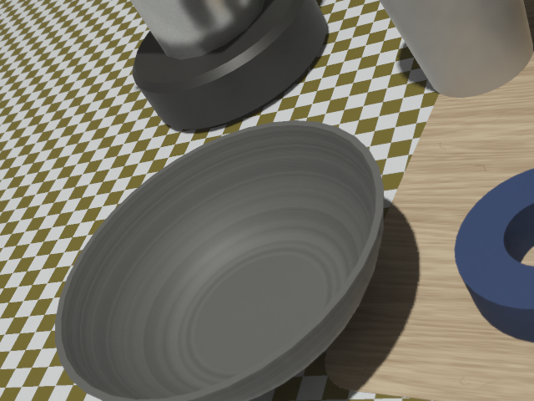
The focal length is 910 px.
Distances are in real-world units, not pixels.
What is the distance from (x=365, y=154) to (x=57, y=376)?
7.07 inches

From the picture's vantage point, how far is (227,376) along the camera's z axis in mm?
359

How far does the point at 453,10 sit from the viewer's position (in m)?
0.384

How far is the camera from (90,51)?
670 mm

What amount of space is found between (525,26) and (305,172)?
121 millimetres

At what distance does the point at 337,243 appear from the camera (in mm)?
378

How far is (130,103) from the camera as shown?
57.9 cm

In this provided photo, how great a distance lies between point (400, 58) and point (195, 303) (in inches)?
6.76

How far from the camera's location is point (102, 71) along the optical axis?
2.082ft

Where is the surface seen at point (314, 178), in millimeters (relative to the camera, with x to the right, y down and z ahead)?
(21, -10, 391)

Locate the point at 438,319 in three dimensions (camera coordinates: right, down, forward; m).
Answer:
(0.063, 0.044, 0.335)

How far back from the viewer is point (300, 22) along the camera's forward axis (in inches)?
19.40

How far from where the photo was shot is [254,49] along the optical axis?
47.9 cm

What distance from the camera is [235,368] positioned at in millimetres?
361

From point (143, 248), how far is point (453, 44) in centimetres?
16.5

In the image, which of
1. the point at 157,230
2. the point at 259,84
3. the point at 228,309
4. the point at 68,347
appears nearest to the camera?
the point at 68,347

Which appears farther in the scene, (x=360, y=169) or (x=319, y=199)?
(x=319, y=199)

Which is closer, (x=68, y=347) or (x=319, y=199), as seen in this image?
(x=68, y=347)

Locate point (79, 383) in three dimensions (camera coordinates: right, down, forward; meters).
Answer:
(-0.069, 0.067, 0.334)

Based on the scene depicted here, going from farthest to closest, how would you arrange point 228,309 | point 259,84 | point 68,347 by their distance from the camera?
point 259,84 > point 228,309 > point 68,347

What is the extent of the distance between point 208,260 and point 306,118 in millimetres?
104

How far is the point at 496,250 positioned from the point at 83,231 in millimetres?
253

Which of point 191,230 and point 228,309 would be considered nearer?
point 228,309
